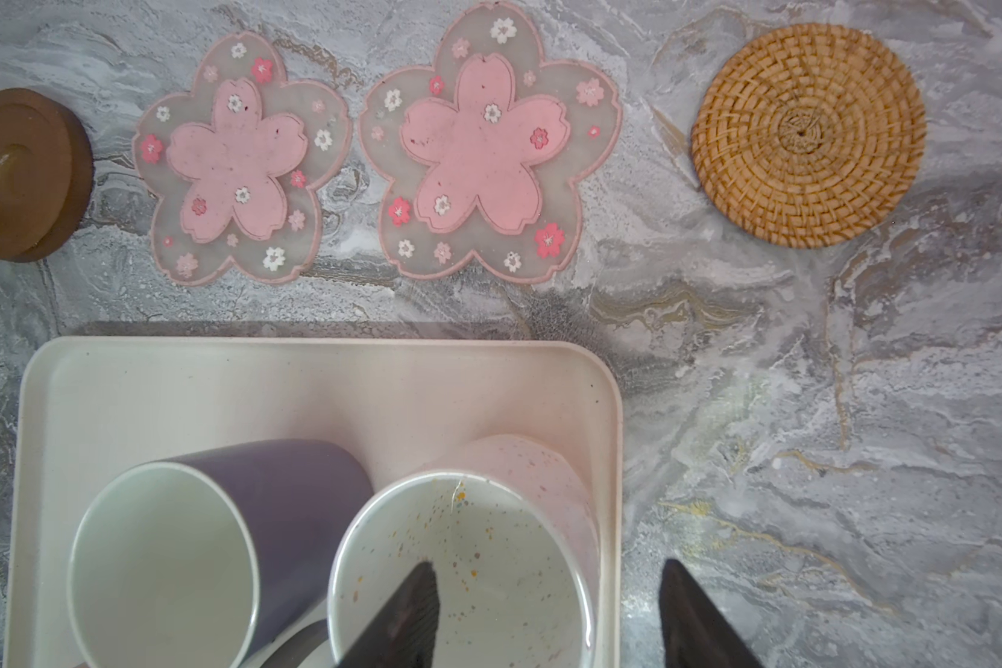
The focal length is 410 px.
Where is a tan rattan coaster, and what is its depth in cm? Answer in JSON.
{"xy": [809, 126], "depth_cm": 20.6}
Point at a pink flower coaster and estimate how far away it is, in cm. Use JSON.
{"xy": [488, 131], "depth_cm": 23.3}
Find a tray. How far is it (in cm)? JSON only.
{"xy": [122, 400], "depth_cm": 26.3}
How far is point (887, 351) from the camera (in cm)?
20.0
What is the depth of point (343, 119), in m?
0.248
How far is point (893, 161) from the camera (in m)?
0.200
